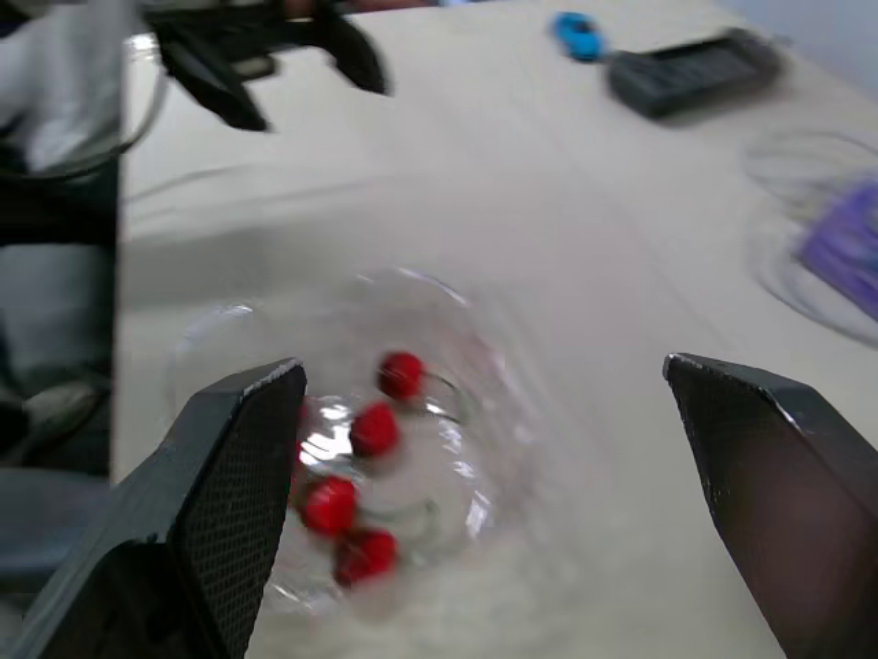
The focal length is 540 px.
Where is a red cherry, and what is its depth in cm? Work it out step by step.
Pixel: (366, 552)
Endpoints: (335, 565), (396, 543)
Size in pixels = √((396 − 335)² + (565 − 543)²) = 65 px
True size ≈ 3.2 cm
Depth = focal length × true size / size in pixels = 540 × 3.2 / 65 = 26.6 cm
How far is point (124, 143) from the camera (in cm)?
48.7
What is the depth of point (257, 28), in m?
0.29
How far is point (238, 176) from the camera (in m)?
0.46
